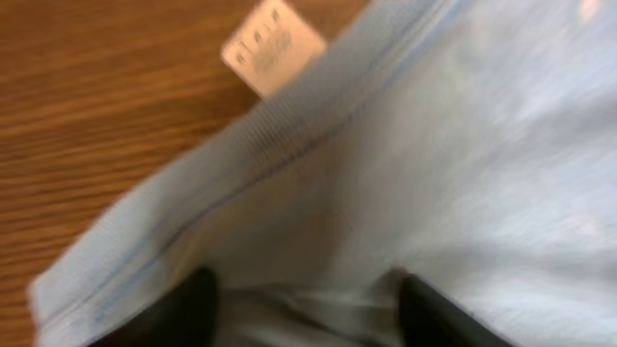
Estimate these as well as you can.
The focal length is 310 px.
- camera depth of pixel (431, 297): 0.075 m
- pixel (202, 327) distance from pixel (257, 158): 0.052 m
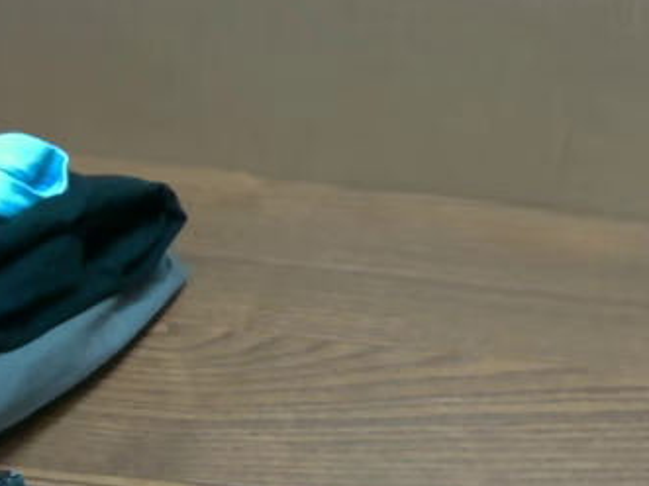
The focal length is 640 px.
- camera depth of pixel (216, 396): 0.348 m
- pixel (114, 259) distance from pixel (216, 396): 0.093 m
